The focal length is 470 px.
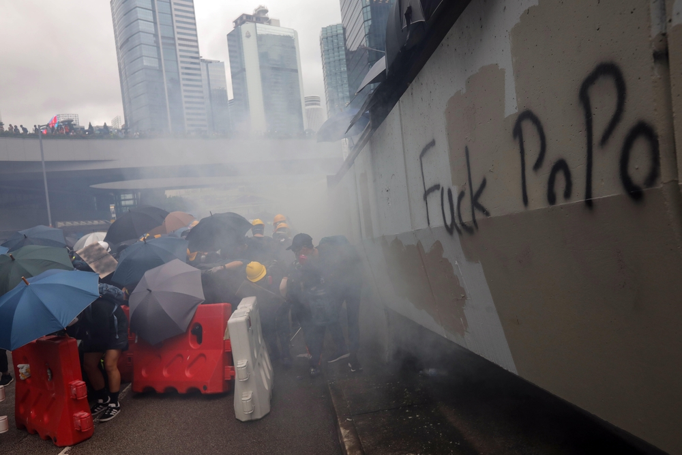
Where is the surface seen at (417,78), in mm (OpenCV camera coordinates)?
(495, -959, 3023)

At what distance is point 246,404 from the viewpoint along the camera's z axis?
382 cm

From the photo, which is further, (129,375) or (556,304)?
(129,375)

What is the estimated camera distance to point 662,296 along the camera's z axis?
1.33 m

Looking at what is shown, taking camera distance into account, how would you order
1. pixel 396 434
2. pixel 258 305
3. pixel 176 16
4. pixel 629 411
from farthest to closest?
pixel 176 16
pixel 258 305
pixel 396 434
pixel 629 411

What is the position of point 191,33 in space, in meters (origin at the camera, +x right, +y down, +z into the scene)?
(-13.10, -17.03, 41.22)

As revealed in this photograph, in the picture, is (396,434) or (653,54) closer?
(653,54)

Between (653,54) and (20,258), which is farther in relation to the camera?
(20,258)

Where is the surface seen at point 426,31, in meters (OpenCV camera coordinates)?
(0.49, -1.13, 2.69)

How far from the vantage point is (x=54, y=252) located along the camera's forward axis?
5449mm

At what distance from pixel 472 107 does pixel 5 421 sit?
3989 millimetres

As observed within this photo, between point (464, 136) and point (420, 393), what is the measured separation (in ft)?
8.44

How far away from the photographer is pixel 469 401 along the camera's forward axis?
3787mm

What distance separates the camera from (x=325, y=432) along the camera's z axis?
11.9 ft

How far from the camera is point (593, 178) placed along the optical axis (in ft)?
4.89

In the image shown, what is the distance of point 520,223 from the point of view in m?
1.93

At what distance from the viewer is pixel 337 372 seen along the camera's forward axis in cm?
480

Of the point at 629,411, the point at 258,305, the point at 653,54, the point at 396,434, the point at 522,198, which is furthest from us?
the point at 258,305

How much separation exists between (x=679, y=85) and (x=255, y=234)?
7.03m

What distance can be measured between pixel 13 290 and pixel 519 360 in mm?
3682

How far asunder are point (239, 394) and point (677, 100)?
3.56m

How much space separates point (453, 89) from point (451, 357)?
123 inches

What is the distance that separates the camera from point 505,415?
11.3 ft
